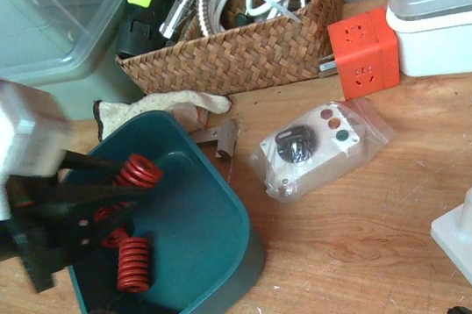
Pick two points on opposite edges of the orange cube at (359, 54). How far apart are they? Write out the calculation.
Actual span ≈ 5.9 cm
Edges: (335, 61), (398, 45)
Span in the image = √((398 - 335)² + (61 - 45)²) = 65 px
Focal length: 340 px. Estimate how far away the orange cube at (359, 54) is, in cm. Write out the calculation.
Depth = focal length × actual span / span in the image = 340 × 5.9 / 65 = 30.9 cm
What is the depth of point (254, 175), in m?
0.375
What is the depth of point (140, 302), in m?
0.343
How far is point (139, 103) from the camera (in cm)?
44.7
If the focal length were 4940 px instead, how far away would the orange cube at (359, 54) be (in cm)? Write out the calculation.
Depth = focal length × actual span / span in the image = 4940 × 5.9 / 65 = 448.4 cm
